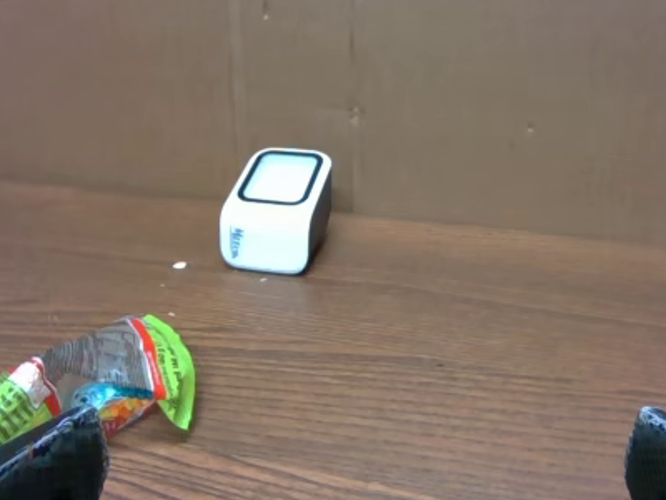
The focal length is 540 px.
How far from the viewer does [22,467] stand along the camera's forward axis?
0.08 metres

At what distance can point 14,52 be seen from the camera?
705 mm

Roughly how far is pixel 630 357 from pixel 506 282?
0.13 m

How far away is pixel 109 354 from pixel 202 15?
42.5 cm

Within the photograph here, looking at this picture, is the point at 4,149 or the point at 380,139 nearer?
the point at 380,139

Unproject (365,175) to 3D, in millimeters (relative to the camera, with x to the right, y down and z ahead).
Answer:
(40, -89, 643)

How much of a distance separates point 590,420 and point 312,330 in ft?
0.71

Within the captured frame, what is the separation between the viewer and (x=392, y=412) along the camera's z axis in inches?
14.14

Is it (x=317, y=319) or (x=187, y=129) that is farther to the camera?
(x=187, y=129)

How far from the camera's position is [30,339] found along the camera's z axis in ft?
1.45

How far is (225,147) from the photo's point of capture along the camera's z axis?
0.68 meters

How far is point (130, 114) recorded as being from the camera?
0.69m

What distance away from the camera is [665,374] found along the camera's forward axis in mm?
386

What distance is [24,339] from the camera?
0.44 m

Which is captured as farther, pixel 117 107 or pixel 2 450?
pixel 117 107

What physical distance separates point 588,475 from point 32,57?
0.76 m

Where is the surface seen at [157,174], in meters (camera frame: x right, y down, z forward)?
(-0.230, -0.100, 0.723)

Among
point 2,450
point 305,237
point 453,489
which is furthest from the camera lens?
point 305,237

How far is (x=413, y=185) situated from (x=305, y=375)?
0.31m

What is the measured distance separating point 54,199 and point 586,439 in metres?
0.68

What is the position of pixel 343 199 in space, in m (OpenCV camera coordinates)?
(0.014, -0.063, 0.663)

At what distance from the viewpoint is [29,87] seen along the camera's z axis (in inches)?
28.38

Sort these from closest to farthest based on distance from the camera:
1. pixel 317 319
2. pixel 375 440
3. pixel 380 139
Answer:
pixel 375 440, pixel 317 319, pixel 380 139
